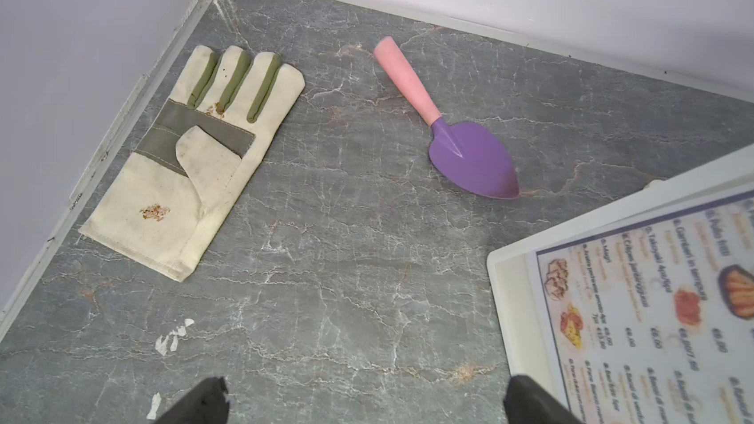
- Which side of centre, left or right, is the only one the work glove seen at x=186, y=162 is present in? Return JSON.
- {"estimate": "left"}
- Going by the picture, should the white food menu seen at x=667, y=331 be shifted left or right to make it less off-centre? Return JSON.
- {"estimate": "left"}
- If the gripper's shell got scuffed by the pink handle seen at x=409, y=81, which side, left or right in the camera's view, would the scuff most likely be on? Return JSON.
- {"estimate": "right"}
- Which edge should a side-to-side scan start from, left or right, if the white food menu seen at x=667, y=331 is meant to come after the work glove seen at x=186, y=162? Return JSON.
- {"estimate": "left"}
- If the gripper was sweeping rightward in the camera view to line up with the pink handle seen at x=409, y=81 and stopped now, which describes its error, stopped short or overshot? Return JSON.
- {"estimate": "stopped short"}
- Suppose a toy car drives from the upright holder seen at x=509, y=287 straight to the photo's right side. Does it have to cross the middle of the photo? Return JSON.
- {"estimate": "no"}
